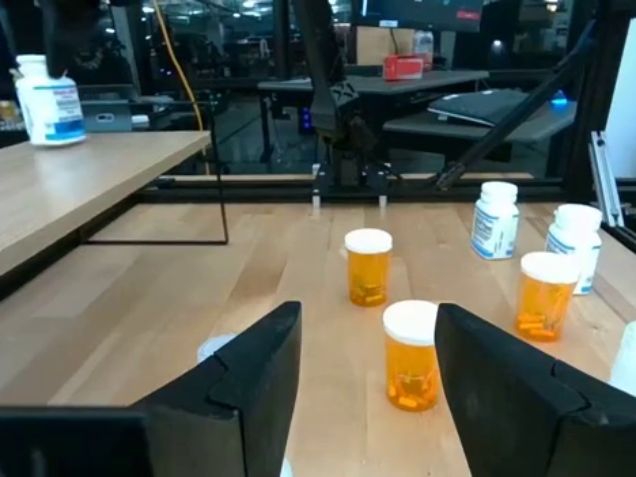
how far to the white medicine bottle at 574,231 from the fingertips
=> The gap is 39.1 cm.
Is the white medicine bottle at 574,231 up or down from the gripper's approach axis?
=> Shift down.
